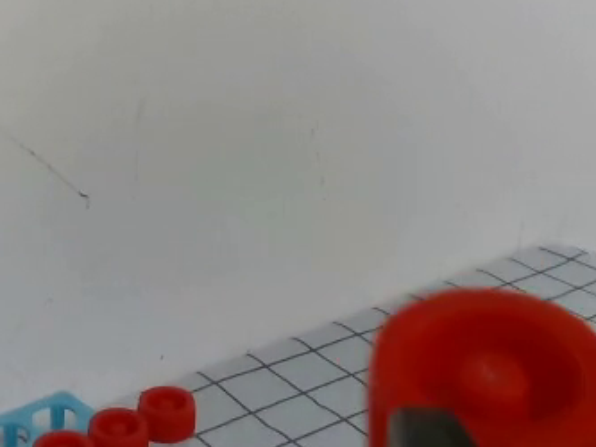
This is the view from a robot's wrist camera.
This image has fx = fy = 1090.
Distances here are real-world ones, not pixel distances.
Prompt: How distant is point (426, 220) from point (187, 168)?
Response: 27.2 cm

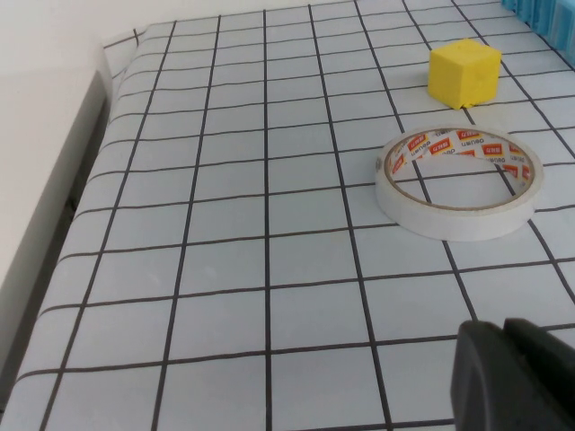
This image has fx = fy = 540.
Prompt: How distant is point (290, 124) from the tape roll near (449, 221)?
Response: 17.5 cm

